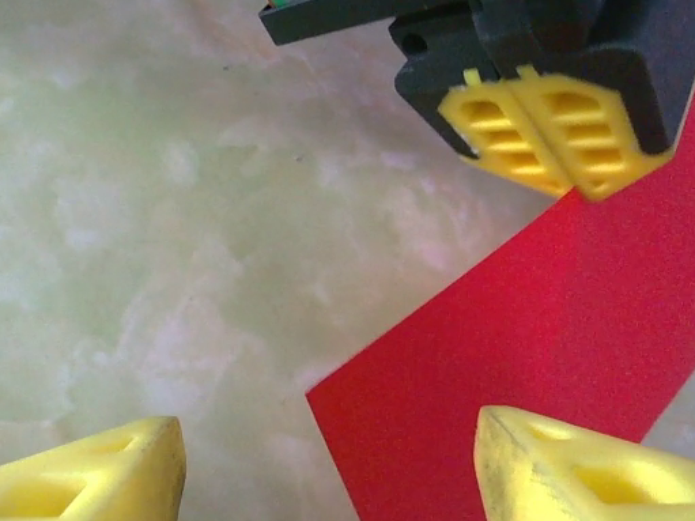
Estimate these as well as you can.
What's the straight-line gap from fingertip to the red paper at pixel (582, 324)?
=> 0.089 metres.
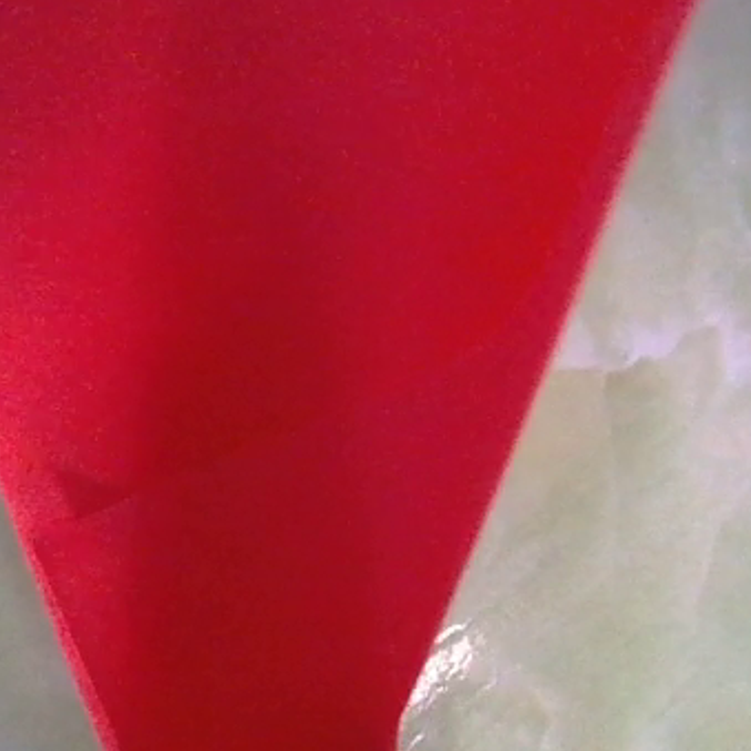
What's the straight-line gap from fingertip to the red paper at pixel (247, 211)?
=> 0.060 metres.
